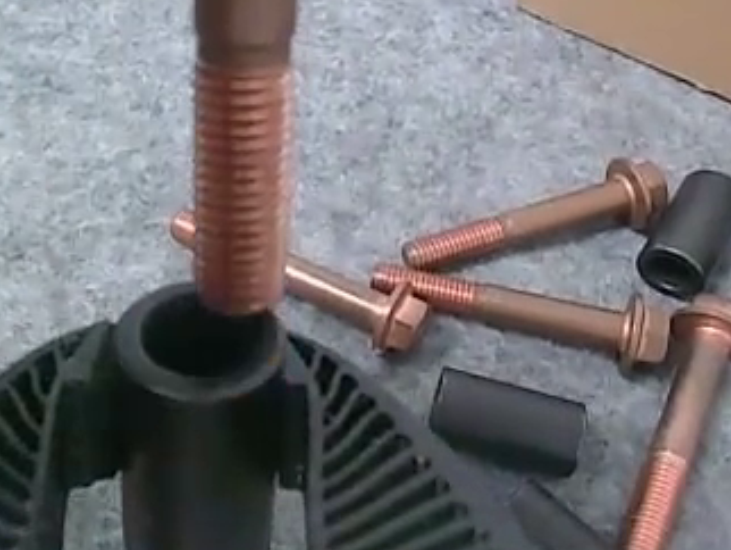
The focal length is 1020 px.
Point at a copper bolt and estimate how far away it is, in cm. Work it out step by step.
Pixel: (632, 196)
Edges: (428, 234), (666, 186)
Span in the image = √((666 - 428)² + (234 - 186)²) = 243 px
Actual span ≈ 6.6 cm
Depth = focal length × actual span / span in the image = 1020 × 6.6 / 243 = 27.7 cm
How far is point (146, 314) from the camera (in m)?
0.123
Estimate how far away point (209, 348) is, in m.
0.129
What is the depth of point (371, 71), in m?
0.329
